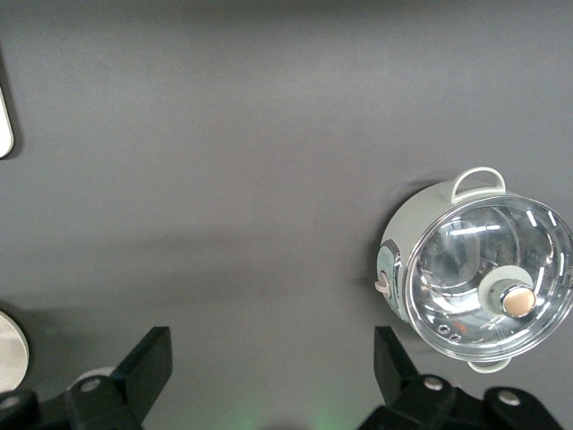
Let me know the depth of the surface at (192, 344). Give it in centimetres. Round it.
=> 63 cm
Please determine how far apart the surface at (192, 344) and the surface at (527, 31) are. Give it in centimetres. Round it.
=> 74 cm
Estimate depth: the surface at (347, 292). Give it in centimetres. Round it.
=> 61 cm
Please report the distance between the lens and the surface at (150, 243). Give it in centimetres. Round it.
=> 58 cm
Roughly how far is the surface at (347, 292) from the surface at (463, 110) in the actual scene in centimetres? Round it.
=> 35 cm
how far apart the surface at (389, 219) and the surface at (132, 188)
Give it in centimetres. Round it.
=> 42 cm
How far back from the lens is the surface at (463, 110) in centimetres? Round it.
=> 54 cm
